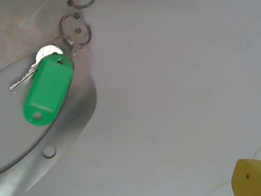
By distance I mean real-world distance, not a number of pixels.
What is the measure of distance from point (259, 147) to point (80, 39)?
0.164 m

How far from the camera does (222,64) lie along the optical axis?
19.4 centimetres

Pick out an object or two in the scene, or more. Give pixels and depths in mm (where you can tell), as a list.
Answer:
- bright green tag [48,91]: 156 mm
- large floppy grey-band keyring [70,131]
- silvery-grey keyring [82,115]
- table [204,54]: 189 mm

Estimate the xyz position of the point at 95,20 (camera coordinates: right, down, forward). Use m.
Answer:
(-0.023, -0.051, 0.163)

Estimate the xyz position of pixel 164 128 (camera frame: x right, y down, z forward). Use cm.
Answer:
(2.4, 2.2, 18.8)

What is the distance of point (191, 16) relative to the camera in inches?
7.15

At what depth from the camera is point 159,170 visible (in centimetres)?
19.2

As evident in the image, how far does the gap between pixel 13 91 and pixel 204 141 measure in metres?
0.142

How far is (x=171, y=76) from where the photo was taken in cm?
18.4

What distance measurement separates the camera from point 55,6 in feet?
0.507

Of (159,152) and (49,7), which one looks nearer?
(49,7)

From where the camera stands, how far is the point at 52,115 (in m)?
0.162

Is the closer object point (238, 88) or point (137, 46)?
point (137, 46)

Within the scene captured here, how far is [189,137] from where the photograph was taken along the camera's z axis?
0.640 feet

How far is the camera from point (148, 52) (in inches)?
6.96

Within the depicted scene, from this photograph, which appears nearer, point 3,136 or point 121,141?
point 3,136
